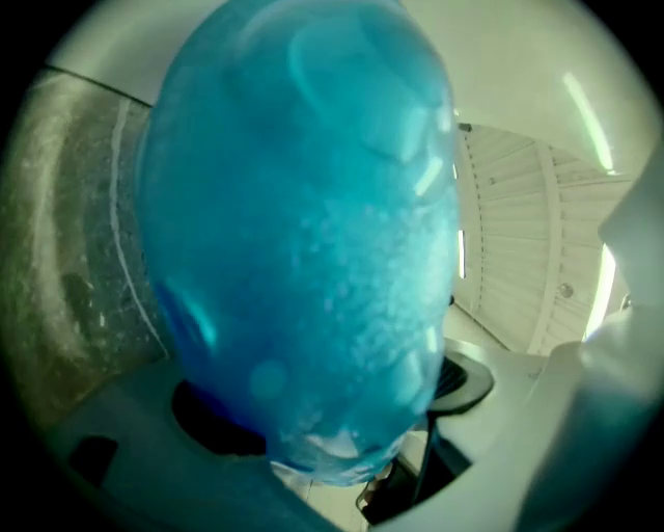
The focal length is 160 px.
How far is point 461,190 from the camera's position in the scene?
3008 mm
